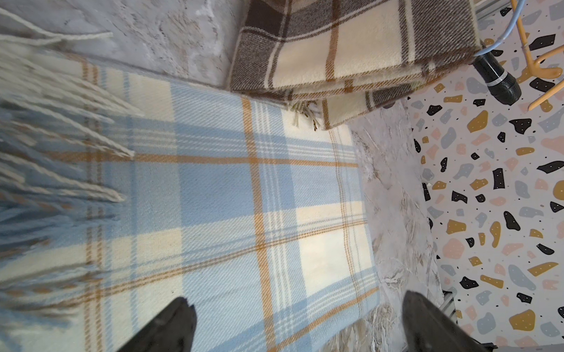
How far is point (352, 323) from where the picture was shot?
33.8 cm

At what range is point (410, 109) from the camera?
76.6 centimetres

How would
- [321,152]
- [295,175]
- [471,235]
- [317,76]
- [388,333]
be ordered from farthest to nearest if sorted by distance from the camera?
[471,235] → [388,333] → [321,152] → [295,175] → [317,76]

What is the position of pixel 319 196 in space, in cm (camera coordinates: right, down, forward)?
(5.6, 2.8, 34.5)

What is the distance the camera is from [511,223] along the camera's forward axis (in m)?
0.573

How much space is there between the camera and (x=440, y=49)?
192 mm

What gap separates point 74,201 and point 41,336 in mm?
77

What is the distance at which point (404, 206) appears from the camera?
56.3cm

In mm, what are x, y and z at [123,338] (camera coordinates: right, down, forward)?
(-112, 109, 179)

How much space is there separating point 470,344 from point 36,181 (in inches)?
9.27

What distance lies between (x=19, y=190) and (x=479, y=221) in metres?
0.858

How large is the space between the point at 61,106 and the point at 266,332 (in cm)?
25.3

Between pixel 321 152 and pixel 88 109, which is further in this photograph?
pixel 321 152

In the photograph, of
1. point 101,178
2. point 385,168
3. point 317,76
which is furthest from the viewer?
point 385,168

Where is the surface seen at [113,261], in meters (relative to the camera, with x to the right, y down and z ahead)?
(-0.122, 0.058, 0.183)

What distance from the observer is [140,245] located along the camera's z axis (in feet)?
0.641

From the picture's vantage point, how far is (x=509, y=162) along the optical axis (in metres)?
0.578

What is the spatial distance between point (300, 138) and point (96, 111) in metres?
0.226

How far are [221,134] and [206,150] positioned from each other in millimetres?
26

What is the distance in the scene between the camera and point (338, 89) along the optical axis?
25.4 cm

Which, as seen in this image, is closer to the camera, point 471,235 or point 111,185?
point 111,185

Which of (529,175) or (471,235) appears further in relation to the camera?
(471,235)

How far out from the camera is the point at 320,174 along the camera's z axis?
357 mm
